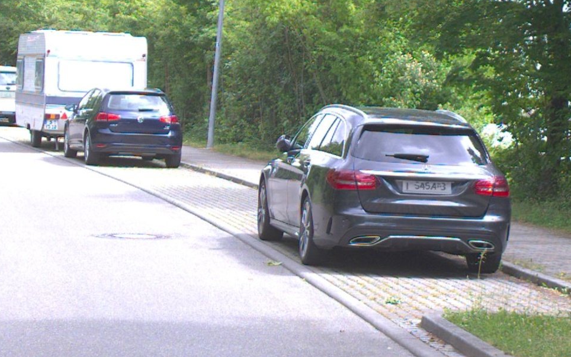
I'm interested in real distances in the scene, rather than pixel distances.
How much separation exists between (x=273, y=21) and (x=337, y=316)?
1124 inches

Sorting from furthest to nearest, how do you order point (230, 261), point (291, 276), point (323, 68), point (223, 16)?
point (223, 16), point (323, 68), point (230, 261), point (291, 276)

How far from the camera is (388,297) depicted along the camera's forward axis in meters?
15.8

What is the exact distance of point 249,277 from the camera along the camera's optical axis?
57.1ft

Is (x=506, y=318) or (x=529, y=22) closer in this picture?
(x=506, y=318)

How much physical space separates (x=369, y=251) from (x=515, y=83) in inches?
514

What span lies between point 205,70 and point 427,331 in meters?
37.8

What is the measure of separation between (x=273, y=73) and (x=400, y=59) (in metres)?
8.43

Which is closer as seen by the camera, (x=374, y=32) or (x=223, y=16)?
(x=374, y=32)

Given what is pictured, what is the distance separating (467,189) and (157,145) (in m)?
19.4

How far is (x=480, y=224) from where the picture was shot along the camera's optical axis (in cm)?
1743

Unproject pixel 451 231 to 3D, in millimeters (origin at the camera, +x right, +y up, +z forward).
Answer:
(1413, -447, 17381)

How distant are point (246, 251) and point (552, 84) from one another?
11.1 meters

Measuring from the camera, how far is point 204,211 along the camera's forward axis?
2564 centimetres

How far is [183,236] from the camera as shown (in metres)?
22.0

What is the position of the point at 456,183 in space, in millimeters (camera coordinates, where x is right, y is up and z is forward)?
(1475, -40, 17543)

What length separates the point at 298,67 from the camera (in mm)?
43309

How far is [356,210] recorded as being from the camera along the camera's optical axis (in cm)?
1755

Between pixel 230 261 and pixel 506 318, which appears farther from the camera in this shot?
pixel 230 261

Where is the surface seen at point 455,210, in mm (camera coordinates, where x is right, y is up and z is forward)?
(1461, -272, 17468)

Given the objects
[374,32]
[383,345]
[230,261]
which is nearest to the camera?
[383,345]

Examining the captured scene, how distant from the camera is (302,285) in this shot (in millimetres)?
16994

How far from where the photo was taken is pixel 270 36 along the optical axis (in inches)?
1758
